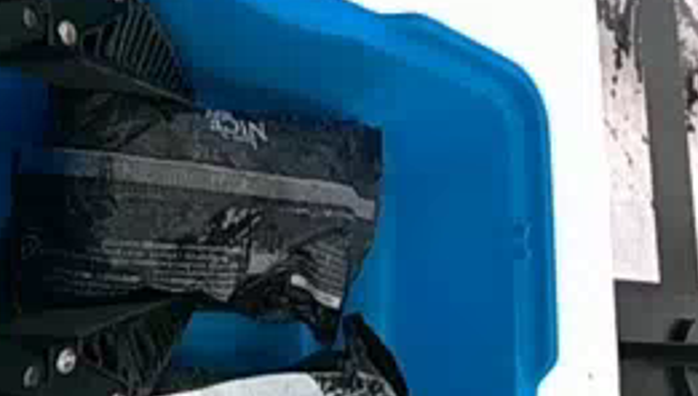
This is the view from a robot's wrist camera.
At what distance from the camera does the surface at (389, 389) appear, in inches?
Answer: 7.4 in
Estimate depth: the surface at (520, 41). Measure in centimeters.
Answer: 36.1 cm
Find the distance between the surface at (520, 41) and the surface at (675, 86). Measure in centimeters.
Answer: 224.2 cm
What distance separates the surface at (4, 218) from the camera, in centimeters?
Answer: 18.2 cm
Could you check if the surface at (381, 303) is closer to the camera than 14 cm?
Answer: no
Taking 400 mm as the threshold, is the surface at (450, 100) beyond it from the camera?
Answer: no
